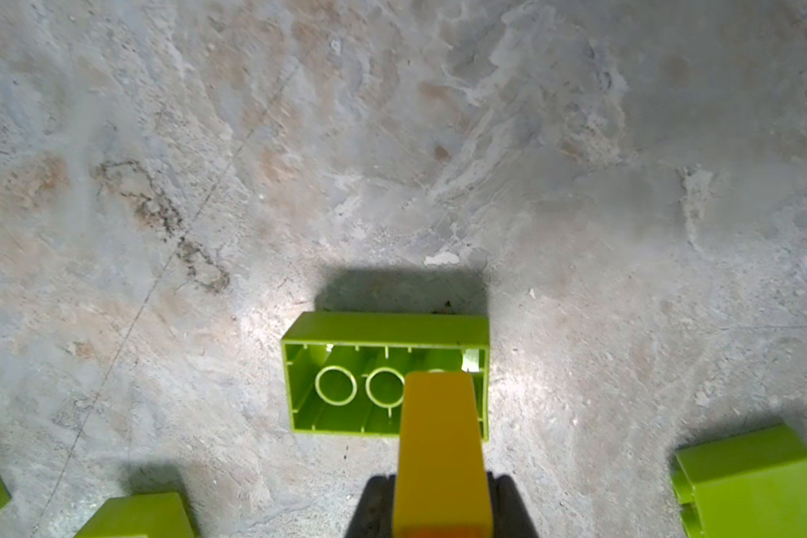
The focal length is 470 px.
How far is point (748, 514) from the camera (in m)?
0.155
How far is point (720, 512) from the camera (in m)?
0.156
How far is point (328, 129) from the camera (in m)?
0.145
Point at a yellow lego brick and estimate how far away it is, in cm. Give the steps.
Pixel: (441, 494)
Edges: (393, 513), (491, 513)
Size in pixels = 491 − 393 = 98 px
True size ≈ 1.5 cm
Distance = focal length × true size ÷ size in pixels = 470 × 1.5 ÷ 98 = 7.2 cm
